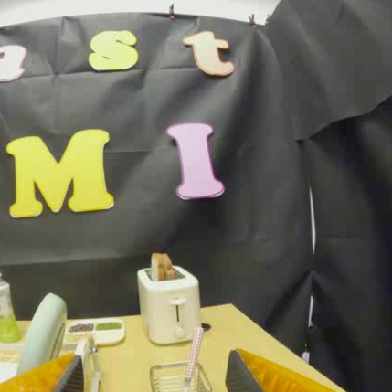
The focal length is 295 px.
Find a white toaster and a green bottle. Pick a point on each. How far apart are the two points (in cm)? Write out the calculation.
White toaster: pixel (169, 304), depth: about 60.4 cm
Green bottle: pixel (1, 306), depth: about 63.4 cm
Difference across the image: about 41.0 cm
Depth difference = 63.4 - 60.4 = 3.0 cm
Straight-line distance = sqrt(difference across the image^2 + depth difference^2) = sqrt(41.0^2 + 3.0^2) = 41.1 cm
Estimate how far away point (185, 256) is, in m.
0.94
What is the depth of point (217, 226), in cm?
95.6
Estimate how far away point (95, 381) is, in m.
0.45
